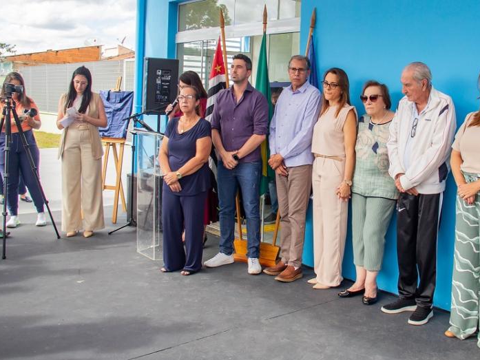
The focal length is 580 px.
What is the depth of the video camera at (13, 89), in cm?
531.6
